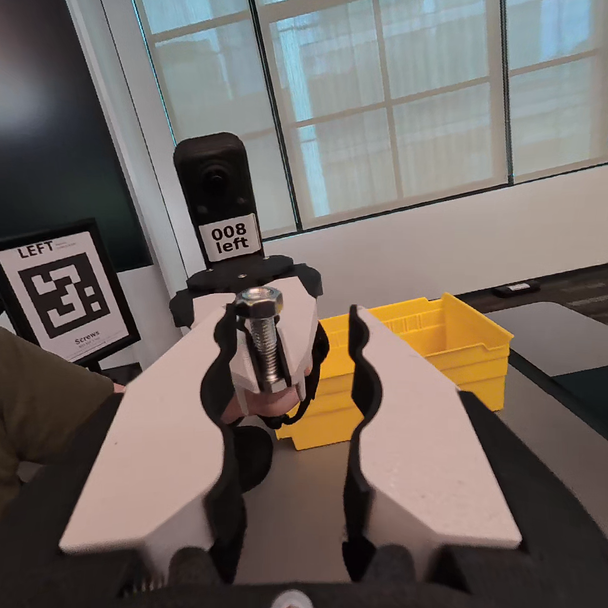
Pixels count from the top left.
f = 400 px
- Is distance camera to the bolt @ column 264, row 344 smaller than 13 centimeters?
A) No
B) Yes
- A
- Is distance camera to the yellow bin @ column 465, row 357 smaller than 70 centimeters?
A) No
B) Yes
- B
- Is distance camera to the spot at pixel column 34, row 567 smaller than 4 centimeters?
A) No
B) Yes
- A
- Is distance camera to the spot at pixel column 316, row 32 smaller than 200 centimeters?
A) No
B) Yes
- A
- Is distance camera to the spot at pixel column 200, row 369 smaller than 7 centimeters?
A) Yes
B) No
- B
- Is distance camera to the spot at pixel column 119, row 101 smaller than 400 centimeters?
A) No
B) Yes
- B
